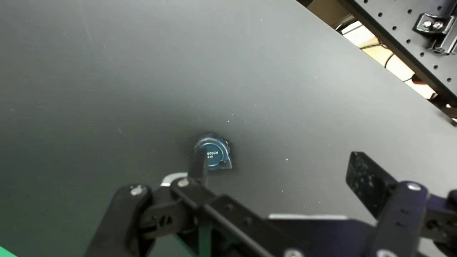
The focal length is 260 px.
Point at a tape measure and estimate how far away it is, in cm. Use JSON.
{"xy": [217, 154], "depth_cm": 42.7}
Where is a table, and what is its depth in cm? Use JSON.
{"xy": [286, 89], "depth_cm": 43.4}
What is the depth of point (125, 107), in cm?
45.8
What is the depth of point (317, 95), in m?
0.433
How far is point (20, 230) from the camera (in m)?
0.527
